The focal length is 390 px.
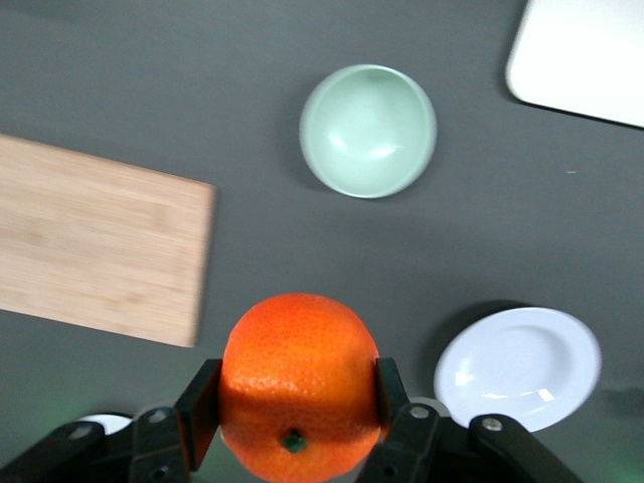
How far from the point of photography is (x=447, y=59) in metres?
0.430

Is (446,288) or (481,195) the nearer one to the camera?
(481,195)

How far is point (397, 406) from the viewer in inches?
4.70

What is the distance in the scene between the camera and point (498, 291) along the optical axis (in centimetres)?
52.9

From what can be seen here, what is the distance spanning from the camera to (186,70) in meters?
0.437

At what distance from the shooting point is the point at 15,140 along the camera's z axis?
455 millimetres

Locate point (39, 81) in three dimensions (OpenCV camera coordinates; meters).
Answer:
(-0.326, -0.188, 0.442)

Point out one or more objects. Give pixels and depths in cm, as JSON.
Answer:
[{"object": "orange", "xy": [295, 388], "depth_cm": 13.0}]

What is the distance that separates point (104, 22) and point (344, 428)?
1.600ft

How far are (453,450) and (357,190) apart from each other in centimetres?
35.3

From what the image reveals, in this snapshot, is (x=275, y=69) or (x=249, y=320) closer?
(x=249, y=320)

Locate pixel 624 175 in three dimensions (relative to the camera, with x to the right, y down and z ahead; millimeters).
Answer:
(366, -86, 472)

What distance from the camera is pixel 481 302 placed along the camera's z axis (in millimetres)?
535

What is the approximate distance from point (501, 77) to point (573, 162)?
13.8cm

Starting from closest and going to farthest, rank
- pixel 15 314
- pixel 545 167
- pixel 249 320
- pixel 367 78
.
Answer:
pixel 249 320, pixel 367 78, pixel 545 167, pixel 15 314

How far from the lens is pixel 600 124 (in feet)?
1.481

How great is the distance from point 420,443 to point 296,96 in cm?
41.7

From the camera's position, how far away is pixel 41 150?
45.6 centimetres
